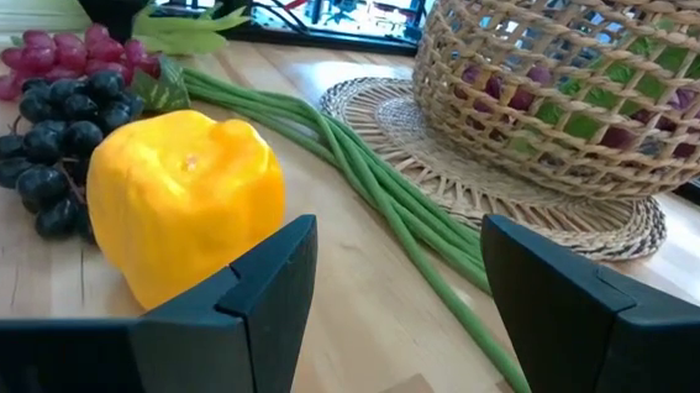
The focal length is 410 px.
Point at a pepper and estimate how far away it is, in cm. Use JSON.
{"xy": [185, 193], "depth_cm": 15.0}
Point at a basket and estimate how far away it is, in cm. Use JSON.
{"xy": [589, 77], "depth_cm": 27.3}
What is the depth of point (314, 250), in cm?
9.8
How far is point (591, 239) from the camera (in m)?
0.311
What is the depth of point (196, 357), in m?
0.045
